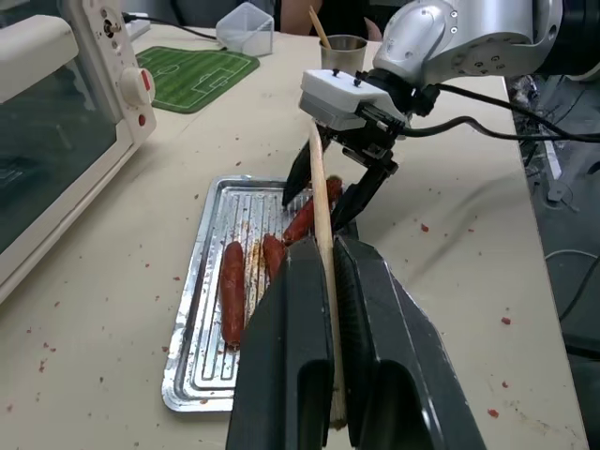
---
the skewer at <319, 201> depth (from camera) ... 0.118 m
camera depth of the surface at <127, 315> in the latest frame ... 0.282 m
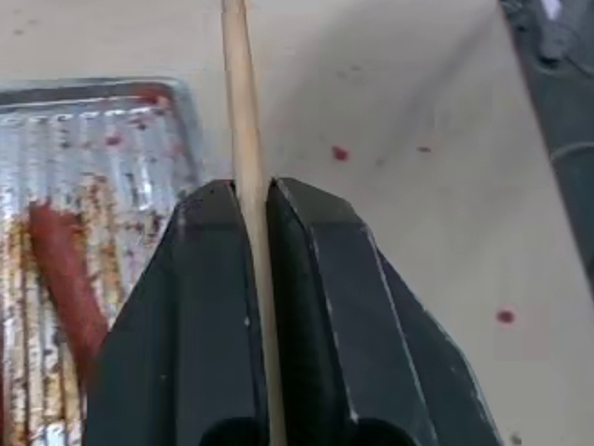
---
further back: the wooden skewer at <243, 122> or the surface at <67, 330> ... the surface at <67, 330>
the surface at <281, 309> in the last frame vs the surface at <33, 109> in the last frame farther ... the surface at <33, 109> in the last frame
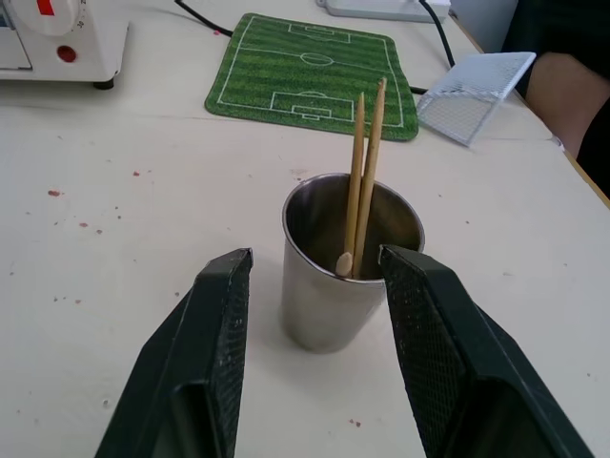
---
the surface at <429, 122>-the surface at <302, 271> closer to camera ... the surface at <302, 271>
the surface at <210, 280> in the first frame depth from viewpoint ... 0.295 m
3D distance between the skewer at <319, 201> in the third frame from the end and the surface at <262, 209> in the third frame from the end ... 0.246 m
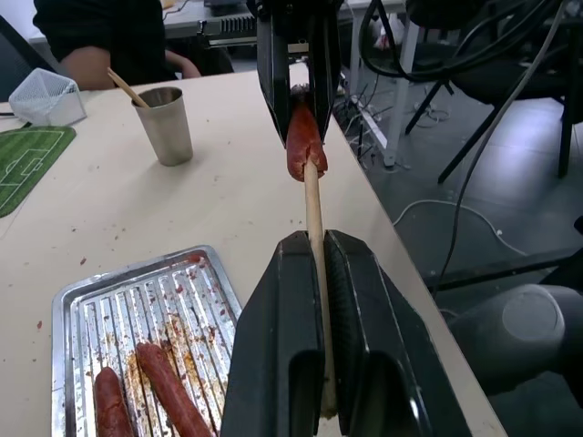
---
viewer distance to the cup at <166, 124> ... 0.447 m
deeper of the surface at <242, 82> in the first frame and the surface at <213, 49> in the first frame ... the surface at <213, 49> in the first frame
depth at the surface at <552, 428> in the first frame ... 0.224 m
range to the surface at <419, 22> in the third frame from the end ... 0.443 m
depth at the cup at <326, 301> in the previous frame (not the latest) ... 0.173 m
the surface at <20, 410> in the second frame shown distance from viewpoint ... 0.238 m
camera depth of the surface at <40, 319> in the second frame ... 0.261 m
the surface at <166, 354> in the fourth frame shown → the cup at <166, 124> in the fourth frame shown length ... 0.291 m
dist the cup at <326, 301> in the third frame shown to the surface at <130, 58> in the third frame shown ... 0.375 m
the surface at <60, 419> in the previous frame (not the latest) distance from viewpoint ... 0.185 m
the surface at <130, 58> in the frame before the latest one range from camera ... 0.407 m
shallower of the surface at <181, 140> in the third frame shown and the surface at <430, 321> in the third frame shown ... the surface at <430, 321> in the third frame shown
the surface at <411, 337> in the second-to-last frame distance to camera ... 0.080 m
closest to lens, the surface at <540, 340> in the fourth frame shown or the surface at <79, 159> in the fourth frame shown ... the surface at <540, 340> in the fourth frame shown
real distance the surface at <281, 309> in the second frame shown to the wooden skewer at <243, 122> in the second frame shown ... 0.040 m
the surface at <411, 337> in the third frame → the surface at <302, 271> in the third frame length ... 0.092 m
